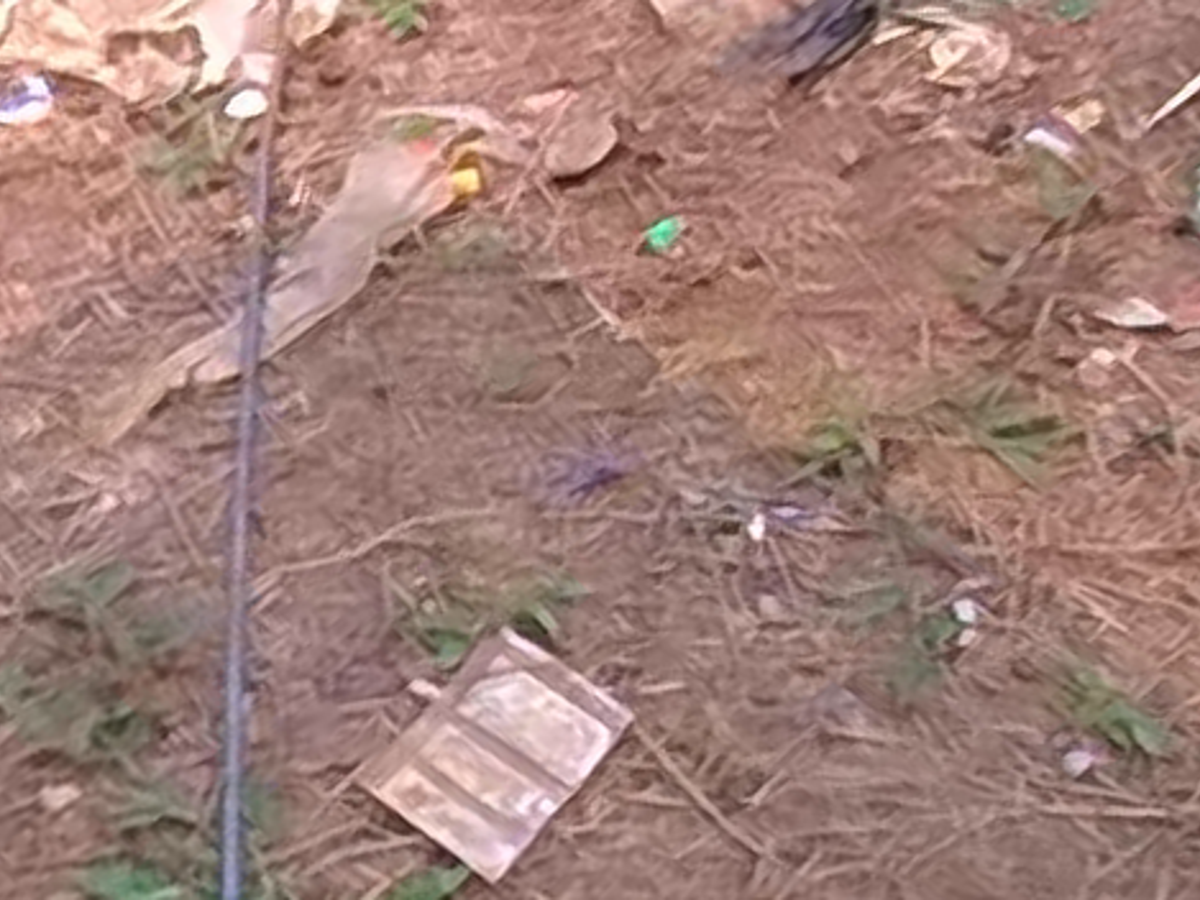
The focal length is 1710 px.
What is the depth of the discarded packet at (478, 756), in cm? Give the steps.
Endpoints: (569, 666), (421, 833)
True size: about 7.9 cm
Apparent size = sqrt((569 - 421)^2 + (833 - 666)^2) = 223 px
Depth = focal length * true size / apparent size = 1710 * 7.9 / 223 = 60.6 cm
